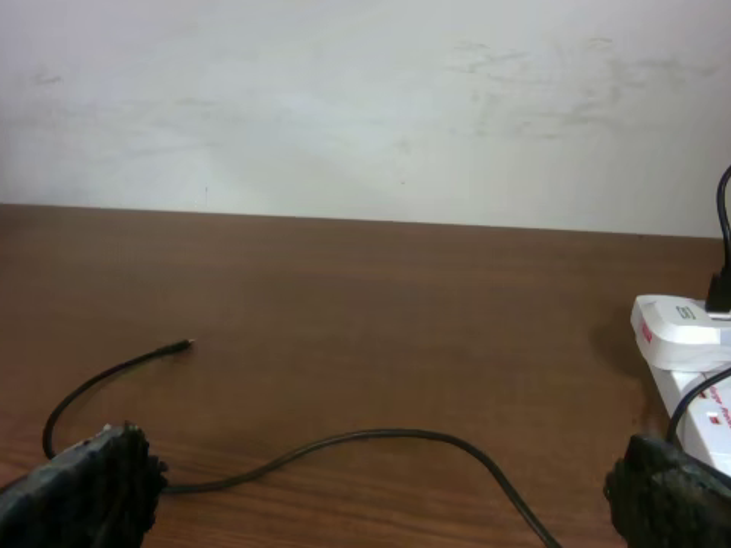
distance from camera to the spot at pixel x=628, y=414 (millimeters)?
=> about 328 millimetres
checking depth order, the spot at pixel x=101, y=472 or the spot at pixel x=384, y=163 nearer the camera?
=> the spot at pixel x=101, y=472
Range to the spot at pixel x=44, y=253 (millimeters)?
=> about 594 millimetres
